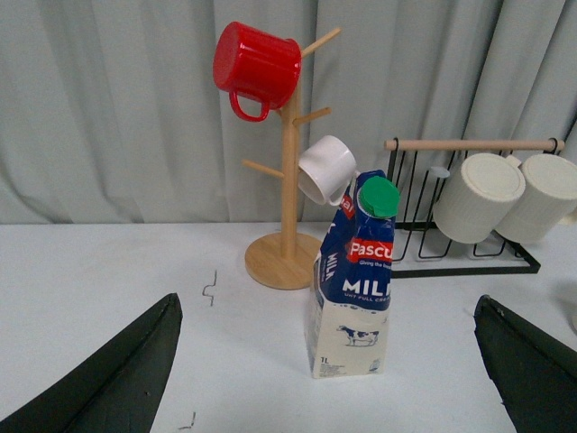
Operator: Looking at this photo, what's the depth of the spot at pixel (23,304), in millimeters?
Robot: 454 millimeters or so.
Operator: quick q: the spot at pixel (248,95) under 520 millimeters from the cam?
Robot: yep
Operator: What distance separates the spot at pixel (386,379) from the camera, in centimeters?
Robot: It's about 37.5 centimeters away.
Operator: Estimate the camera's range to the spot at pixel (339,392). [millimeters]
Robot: The depth is 361 millimeters.
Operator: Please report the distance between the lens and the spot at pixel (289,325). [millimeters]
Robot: Roughly 434 millimeters.
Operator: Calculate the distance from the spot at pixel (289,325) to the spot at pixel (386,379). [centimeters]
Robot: My estimate is 12.4 centimeters.
